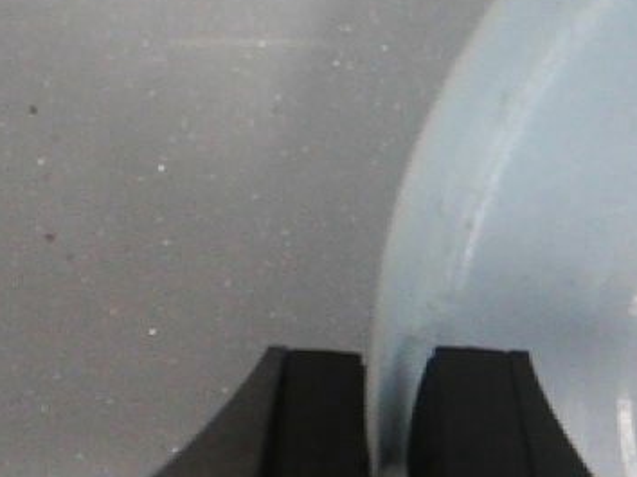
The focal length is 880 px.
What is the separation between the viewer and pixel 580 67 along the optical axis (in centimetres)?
11.8

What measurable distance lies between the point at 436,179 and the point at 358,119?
14mm

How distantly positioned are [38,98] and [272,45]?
0.101 feet

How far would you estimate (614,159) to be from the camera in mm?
120

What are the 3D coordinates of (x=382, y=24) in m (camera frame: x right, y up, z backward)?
(0.008, 0.028, -0.116)

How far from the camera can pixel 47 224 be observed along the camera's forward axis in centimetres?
12.1

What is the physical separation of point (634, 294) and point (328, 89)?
5.2cm

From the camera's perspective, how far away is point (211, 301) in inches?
4.83

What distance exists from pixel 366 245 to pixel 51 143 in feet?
0.142

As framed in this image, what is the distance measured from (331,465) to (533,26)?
0.065 m

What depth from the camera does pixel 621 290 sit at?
0.124 metres

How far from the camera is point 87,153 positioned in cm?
11.9

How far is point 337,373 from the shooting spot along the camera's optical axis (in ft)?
0.352

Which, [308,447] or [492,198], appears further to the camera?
[492,198]

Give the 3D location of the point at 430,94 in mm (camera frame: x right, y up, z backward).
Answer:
(15, 19, -118)

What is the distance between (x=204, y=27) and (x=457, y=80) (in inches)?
1.34

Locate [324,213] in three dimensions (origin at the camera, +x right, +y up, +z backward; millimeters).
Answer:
(1, 3, -120)

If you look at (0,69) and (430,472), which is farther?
(0,69)

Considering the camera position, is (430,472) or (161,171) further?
(161,171)

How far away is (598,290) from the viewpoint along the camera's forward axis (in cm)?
12.4

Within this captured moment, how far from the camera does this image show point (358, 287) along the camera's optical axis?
122 millimetres
